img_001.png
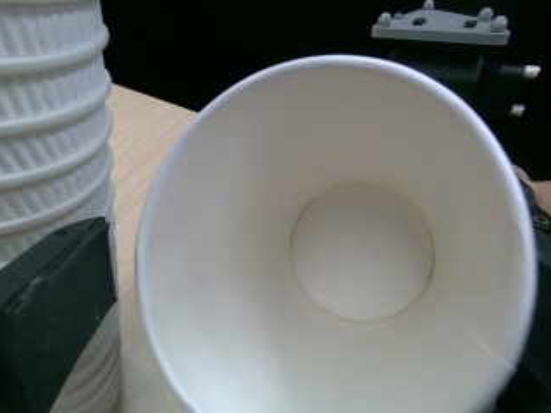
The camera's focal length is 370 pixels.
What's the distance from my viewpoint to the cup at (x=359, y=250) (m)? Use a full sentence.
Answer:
From the lens, the cup at (x=359, y=250) is about 0.114 metres away.
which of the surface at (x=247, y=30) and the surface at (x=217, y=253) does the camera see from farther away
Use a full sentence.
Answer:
Of the surface at (x=247, y=30) and the surface at (x=217, y=253), the one sitting further away is the surface at (x=247, y=30).
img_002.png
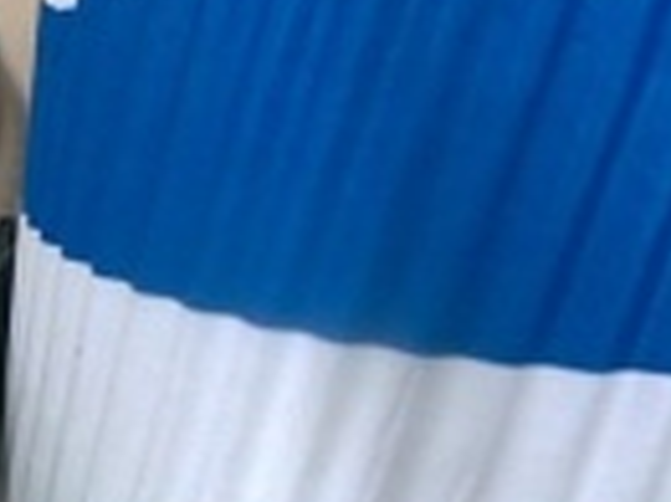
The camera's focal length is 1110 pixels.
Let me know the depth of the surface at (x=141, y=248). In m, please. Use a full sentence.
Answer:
The z-distance from the camera to the surface at (x=141, y=248) is 0.064 metres.
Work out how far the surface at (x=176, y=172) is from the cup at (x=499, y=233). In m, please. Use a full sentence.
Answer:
The distance from the surface at (x=176, y=172) to the cup at (x=499, y=233) is 0.018 metres.
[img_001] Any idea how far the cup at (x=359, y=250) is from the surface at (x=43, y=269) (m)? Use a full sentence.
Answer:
The Euclidean distance from the cup at (x=359, y=250) to the surface at (x=43, y=269) measures 0.084 metres.
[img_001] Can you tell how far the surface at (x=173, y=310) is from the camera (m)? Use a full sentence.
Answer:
Relative to the camera, the surface at (x=173, y=310) sits at a depth of 0.084 metres.
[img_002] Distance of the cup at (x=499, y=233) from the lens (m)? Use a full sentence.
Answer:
The estimated depth of the cup at (x=499, y=233) from the camera is 0.057 metres.
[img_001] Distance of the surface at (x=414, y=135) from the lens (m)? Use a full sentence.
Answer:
The surface at (x=414, y=135) has a depth from the camera of 0.081 metres.
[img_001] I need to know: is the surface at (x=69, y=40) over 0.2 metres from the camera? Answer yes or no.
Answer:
no
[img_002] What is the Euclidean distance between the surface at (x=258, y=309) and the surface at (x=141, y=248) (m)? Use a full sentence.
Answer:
The direct distance between the surface at (x=258, y=309) and the surface at (x=141, y=248) works out to 0.008 metres.
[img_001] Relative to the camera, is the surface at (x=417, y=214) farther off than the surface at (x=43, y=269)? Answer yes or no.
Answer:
yes
